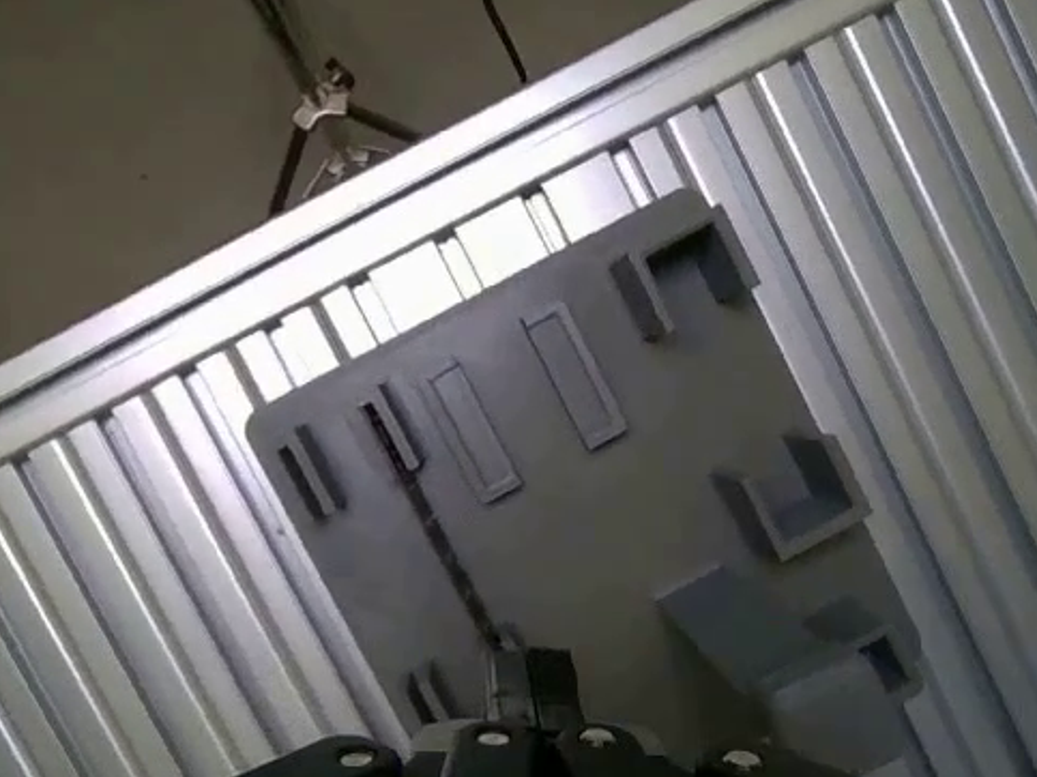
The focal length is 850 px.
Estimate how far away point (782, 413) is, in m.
0.34
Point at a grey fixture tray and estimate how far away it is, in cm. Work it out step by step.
Position in the image: (589, 451)
Endpoints: (384, 683), (838, 445)
Size in pixels = √((838 − 384)² + (683 − 445)²) = 513 px
Physical size ≈ 19.9 cm
Distance from the camera = focal length × physical size ÷ size in pixels = 850 × 19.9 ÷ 513 = 33.0 cm
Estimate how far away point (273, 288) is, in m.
0.35
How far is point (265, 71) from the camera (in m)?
1.09
